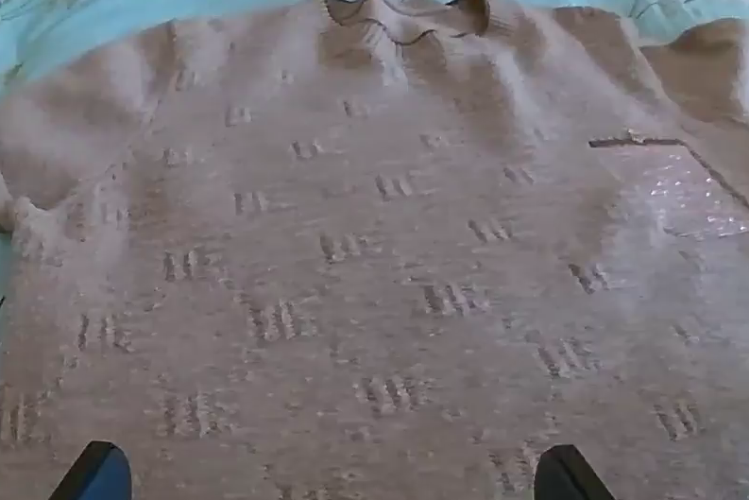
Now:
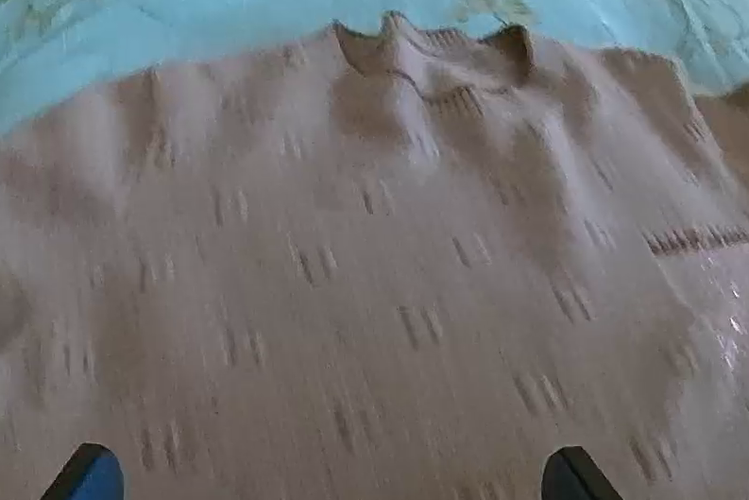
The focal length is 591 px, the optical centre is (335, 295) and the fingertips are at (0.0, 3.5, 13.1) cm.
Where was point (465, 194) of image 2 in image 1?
[429, 105]
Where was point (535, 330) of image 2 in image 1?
[487, 192]
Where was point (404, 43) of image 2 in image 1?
[379, 2]
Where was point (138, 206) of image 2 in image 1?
[161, 116]
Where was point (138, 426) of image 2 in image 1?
[163, 256]
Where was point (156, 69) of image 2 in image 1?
[174, 22]
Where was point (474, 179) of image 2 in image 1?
[437, 95]
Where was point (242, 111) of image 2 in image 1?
[246, 50]
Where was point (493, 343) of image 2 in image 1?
[452, 200]
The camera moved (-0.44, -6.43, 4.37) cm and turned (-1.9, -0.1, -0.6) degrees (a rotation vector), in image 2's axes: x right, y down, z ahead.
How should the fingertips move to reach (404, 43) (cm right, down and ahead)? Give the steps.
Match in image 1: (379, 2)
Lens distortion: too large to triangulate
Depth ≈ 30.5 cm
Right of the camera ≈ 3.9 cm
Down from the camera ≈ -13.9 cm
From the fingertips = (right, down, depth) − fingertips = (3.9, -13.9, 30.5) − (0.0, 3.5, 13.1) = (3.9, -17.4, 17.4) cm
Would the fingertips close on that exact spot? no
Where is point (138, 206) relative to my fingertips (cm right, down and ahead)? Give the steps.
Match in image 1: (161, 116)
Lens distortion: too large to triangulate
Depth ≈ 24.0 cm
Right of the camera ≈ -8.4 cm
Down from the camera ≈ -3.8 cm
From the fingertips = (right, down, depth) − fingertips = (-8.4, -3.8, 24.0) − (0.0, 3.5, 13.1) = (-8.4, -7.3, 10.9) cm
Would the fingertips close on that exact spot? no
